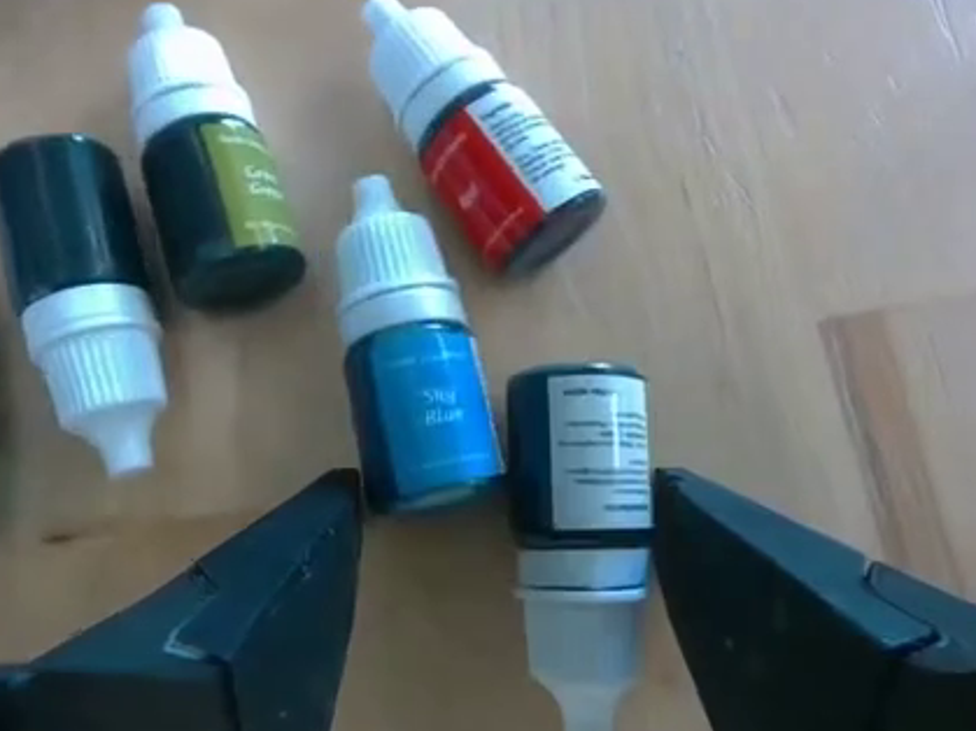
Operator: To increase the gap between the blue bottle at column 415, row 396 and the dark bottle at column 583, row 490 by moving only the blue bottle at column 415, row 396, do I sweep it right or left in the image? Answer in JSON.
Robot: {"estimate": "left"}
Operator: If I want to set a napkin beside the dark bottle at column 583, row 490 on the side facing the blue bottle at column 415, row 396, which side of the dark bottle at column 583, row 490 is that in the image, right or left? Answer in JSON.
Robot: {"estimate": "left"}
